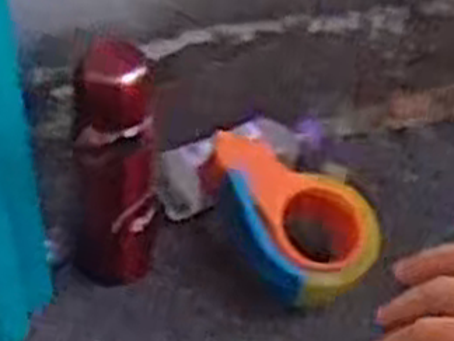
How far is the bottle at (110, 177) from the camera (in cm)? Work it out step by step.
Edge pixels: (112, 38), (116, 285)
Actual span ~ 20.9 cm
Apparent span = sqrt((116 - 112)**2 + (285 - 38)**2) = 247 px
Focal length ~ 1090 px
Depth = focal length * actual span / apparent span = 1090 * 20.9 / 247 = 92.2 cm
